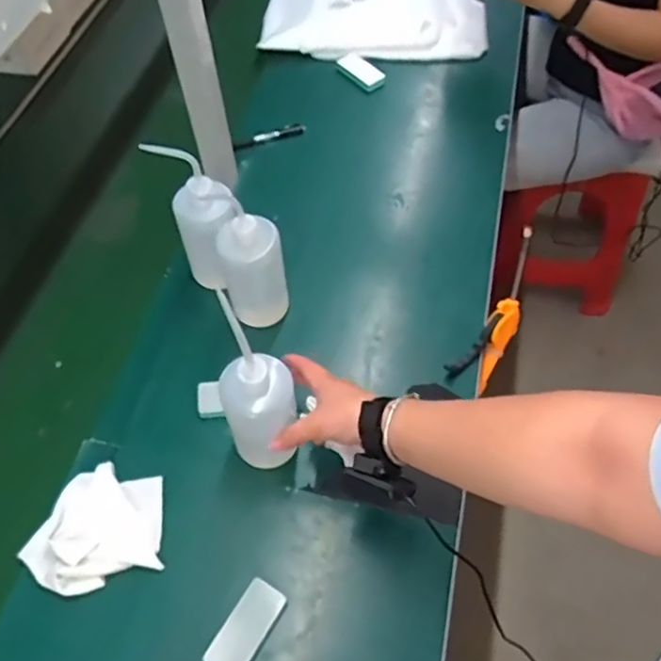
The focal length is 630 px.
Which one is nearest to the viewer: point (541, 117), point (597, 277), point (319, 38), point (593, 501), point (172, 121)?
point (593, 501)

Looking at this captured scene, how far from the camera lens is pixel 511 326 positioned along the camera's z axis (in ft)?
2.61

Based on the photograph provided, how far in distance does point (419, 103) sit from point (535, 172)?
32.4cm

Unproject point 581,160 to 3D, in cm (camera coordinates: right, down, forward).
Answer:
(50.2, -34.0, 126.2)

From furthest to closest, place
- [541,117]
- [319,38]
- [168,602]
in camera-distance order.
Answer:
[541,117] → [319,38] → [168,602]

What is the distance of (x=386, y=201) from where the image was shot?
964 mm

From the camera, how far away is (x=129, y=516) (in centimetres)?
67.5

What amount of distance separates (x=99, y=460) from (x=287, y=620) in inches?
11.08

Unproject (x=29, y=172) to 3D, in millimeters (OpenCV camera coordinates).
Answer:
(-484, -254, 994)

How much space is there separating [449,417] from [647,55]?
855 millimetres

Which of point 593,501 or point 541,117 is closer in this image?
point 593,501

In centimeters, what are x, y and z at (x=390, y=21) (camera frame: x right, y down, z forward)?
(10.5, -54.7, 110.4)

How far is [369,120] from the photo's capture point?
1040 millimetres

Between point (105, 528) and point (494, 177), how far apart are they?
2.489 feet

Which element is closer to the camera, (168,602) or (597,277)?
(168,602)

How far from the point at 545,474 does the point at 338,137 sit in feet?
2.43

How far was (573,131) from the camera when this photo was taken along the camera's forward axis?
1242 mm

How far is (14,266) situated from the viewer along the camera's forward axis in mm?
1033

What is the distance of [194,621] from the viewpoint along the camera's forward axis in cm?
63.5

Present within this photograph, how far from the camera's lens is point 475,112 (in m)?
1.07

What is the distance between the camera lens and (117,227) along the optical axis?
0.99 m

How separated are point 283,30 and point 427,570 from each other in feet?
3.08

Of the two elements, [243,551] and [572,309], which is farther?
[572,309]
